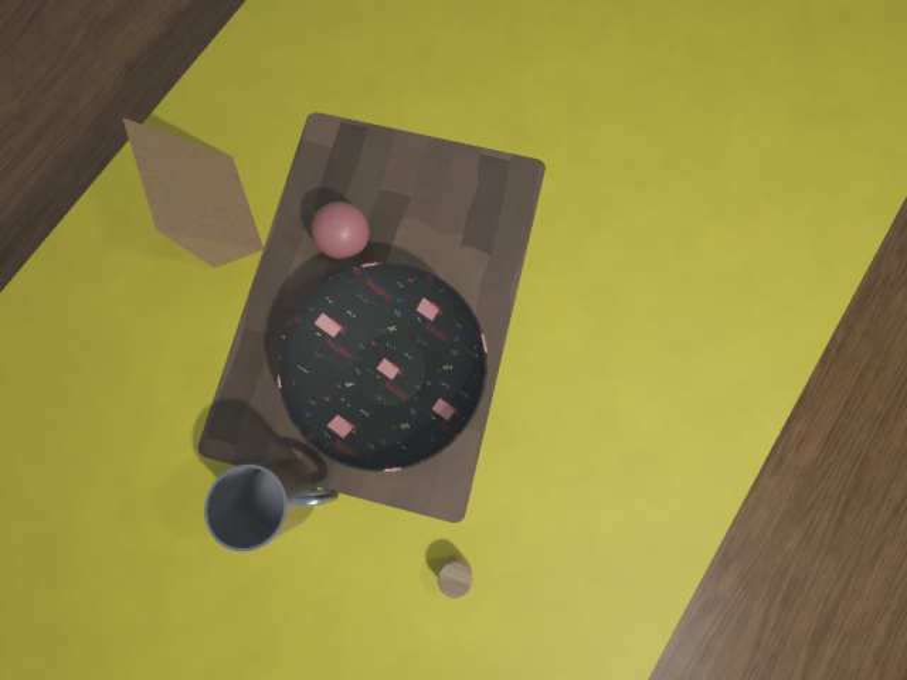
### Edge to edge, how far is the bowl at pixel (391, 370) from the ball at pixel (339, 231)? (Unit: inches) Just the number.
1.2

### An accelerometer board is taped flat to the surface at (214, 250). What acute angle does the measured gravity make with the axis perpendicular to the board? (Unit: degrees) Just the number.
90

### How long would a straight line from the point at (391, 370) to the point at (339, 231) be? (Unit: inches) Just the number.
6.7

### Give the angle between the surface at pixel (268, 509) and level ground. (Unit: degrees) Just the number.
0

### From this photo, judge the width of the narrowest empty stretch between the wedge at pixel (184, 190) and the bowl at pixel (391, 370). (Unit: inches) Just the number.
4.7

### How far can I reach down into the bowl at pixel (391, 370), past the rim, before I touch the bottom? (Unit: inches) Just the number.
2.2

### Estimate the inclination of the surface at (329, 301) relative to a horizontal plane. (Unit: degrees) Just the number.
46

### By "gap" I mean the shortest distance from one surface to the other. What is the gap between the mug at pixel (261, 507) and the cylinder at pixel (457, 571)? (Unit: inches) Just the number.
5.2

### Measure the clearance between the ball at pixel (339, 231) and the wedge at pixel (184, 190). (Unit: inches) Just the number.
3.1

